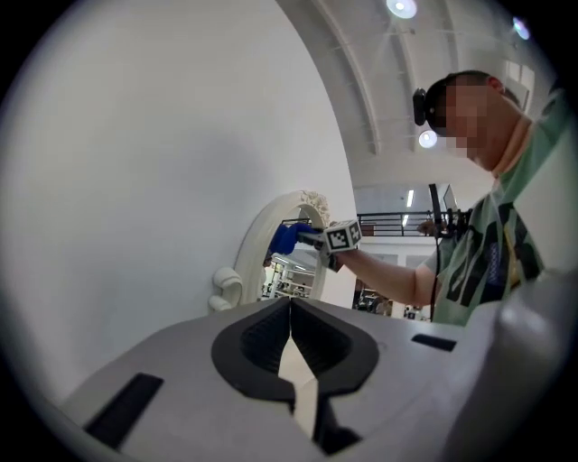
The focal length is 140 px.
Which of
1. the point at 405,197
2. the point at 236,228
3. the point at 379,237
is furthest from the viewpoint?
the point at 405,197

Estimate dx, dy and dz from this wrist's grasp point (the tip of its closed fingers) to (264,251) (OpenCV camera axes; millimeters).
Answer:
(-67, -4, 221)

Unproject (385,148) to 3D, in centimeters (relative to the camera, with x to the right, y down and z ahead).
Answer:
(349.0, -299.1, 386.0)

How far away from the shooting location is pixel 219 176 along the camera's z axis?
28.6 centimetres

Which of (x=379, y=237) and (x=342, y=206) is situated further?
(x=379, y=237)

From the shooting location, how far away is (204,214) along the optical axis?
26.3 centimetres

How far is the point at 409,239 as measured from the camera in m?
2.868

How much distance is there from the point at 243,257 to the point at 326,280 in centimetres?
53.5

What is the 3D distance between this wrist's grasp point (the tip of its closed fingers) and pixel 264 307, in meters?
0.033

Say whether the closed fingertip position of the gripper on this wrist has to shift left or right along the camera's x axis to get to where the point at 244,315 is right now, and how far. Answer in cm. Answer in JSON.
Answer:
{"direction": "left", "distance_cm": 3.6}

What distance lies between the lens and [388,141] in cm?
365.3

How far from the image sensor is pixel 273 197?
0.435 meters

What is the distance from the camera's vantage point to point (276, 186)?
450 millimetres

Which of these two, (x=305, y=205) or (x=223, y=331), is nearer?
(x=223, y=331)

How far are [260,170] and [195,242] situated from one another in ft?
0.893

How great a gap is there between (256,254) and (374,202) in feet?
19.531

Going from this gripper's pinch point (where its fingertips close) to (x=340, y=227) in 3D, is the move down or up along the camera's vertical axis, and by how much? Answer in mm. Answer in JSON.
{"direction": "up", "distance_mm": 62}

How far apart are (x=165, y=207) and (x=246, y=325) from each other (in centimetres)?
25.9

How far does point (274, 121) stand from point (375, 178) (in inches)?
213.35

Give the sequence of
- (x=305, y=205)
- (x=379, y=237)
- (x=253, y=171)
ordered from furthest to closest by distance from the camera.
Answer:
(x=379, y=237), (x=305, y=205), (x=253, y=171)

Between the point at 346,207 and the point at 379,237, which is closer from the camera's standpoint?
the point at 346,207

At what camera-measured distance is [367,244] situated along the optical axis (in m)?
3.533

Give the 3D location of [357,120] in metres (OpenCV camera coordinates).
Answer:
(2.353, -3.795, 3.606)

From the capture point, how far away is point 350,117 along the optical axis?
3617mm

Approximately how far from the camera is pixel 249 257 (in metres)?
0.312

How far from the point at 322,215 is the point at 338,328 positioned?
600 mm

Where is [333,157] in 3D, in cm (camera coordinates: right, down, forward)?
(37.7, -61.5, 102.3)
